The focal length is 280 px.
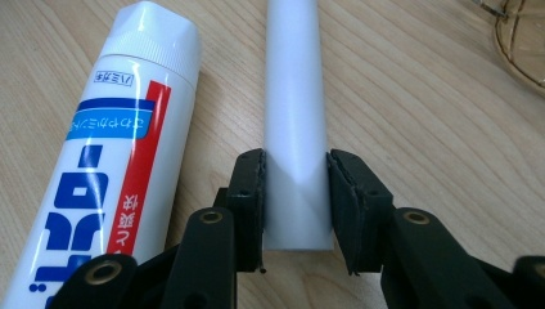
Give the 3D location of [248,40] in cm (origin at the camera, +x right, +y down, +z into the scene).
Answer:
(-1.2, -5.9, 14.6)

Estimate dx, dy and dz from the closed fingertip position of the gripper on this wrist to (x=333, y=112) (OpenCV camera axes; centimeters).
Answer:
(1.9, -2.6, 1.6)

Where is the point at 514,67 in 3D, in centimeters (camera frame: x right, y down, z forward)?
(11.1, -4.0, 12.7)

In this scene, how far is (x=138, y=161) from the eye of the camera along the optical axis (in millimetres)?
93

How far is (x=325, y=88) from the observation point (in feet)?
0.436

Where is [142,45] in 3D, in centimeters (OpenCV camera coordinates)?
(-4.7, -3.9, 10.1)

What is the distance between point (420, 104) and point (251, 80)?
3.15 inches

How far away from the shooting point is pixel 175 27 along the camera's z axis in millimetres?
108

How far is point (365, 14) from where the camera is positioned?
14.7 centimetres

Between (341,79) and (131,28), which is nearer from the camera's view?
(131,28)

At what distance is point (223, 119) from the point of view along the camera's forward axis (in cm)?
13.1

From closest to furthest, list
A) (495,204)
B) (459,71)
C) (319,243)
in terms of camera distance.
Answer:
(319,243), (495,204), (459,71)

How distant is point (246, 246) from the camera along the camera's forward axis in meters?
0.074

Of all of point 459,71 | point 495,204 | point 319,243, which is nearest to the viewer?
point 319,243

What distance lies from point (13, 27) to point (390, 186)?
8.63 inches

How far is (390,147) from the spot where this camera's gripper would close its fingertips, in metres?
0.044

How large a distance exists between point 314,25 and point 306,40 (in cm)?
1.3

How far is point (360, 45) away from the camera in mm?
140

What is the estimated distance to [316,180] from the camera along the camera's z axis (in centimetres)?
9.0

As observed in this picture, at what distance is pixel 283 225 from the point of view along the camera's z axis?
8.6 cm

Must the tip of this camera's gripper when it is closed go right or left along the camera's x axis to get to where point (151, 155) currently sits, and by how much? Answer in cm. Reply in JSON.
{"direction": "left", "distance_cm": 5.1}

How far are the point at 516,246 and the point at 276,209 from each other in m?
0.093

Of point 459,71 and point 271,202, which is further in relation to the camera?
point 459,71

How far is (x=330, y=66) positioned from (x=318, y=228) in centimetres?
8.5

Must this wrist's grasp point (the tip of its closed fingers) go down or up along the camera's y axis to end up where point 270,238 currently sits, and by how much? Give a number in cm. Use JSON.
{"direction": "down", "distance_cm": 2.0}

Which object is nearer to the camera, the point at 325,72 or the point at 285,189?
the point at 285,189

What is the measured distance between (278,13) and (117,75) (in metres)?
0.067
